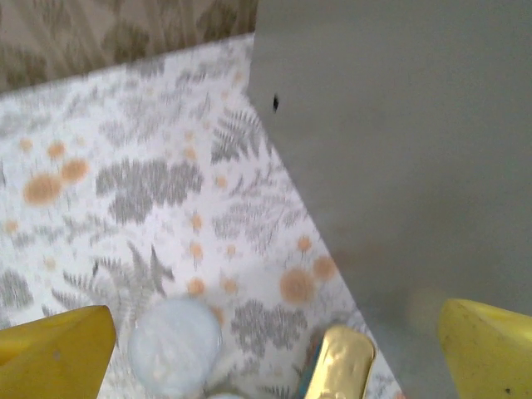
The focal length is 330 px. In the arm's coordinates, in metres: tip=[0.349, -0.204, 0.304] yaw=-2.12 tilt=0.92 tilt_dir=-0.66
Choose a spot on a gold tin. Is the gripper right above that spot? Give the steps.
Gold tin: at (341, 376)
Spot straight below the gripper: (235, 348)
Gap right in the image: about 0.100 m
Gap up in the image: about -0.025 m
Image right, in the arm's axes = (cos(yaw), sin(yaw)) = (cos(-2.12), sin(-2.12)) = (-0.522, -0.853)
Image up, in the arm's axes = (-sin(yaw), cos(yaw)) = (0.853, -0.522)
Move = gap right * image right + gap up * image up = 0.100 * (-0.522, -0.853) + (-0.025) * (0.853, -0.522) = (-0.074, -0.072) m
Goal = tip + move = (0.349, -0.204) + (-0.074, -0.072) = (0.275, -0.276) m
Length of the move = sqrt((-0.074)^2 + (-0.072)^2) = 0.103 m
Lined up (within 0.02 m)? 0.103 >= 0.02, so no
